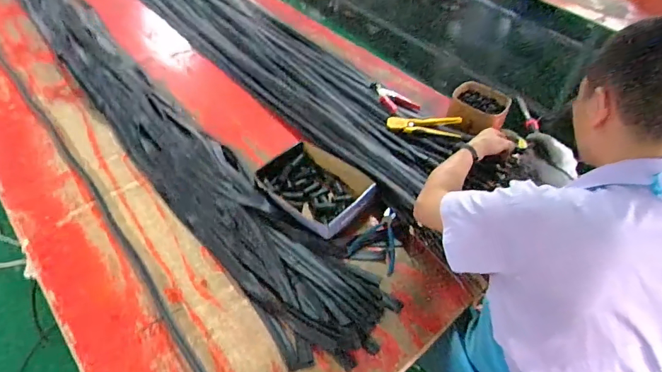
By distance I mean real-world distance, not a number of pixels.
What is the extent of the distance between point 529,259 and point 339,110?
32.27 inches

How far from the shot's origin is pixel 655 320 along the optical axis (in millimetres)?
574

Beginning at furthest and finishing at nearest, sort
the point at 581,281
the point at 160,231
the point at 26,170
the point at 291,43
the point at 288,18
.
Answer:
the point at 288,18, the point at 291,43, the point at 26,170, the point at 160,231, the point at 581,281

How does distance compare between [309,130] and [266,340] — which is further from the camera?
[309,130]

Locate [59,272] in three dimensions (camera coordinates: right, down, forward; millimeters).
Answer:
(-580, 185, 902)

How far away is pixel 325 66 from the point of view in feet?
4.745

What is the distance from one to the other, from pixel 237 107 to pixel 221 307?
0.745m

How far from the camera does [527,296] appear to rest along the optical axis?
2.057ft

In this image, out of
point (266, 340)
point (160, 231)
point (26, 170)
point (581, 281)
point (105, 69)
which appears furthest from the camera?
point (105, 69)

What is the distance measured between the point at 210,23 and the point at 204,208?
0.924 m

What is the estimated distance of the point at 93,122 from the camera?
1.252m

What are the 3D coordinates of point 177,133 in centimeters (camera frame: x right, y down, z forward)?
(-42.9, -14.7, 118.0)

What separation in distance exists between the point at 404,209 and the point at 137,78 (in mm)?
950

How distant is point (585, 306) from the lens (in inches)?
22.89

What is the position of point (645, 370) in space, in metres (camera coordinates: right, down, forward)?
(0.464, 0.273, 0.624)

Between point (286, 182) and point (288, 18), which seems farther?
point (288, 18)

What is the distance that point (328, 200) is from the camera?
1.057 metres

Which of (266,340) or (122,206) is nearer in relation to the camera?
(266,340)

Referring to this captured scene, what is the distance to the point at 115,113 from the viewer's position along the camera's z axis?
4.133ft

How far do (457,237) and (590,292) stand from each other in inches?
8.30

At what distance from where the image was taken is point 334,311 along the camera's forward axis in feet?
2.788

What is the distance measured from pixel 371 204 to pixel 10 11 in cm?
165.2

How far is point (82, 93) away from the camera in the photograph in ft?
4.376
